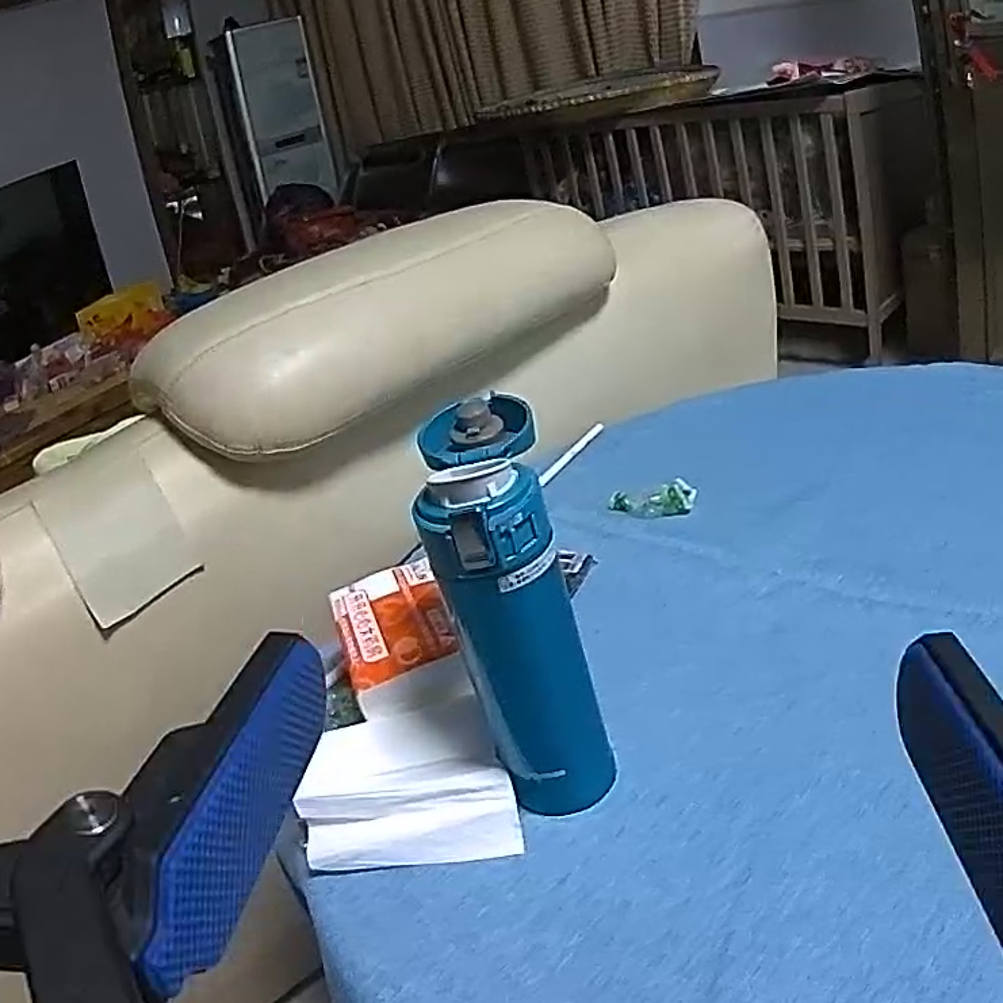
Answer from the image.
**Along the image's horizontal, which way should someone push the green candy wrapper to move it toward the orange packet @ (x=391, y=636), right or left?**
left

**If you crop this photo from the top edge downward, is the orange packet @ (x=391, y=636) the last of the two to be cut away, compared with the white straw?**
yes

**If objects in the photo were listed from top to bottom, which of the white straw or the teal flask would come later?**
the teal flask

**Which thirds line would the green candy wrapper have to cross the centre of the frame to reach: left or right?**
left

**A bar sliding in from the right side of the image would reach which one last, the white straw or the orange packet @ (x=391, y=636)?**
the orange packet

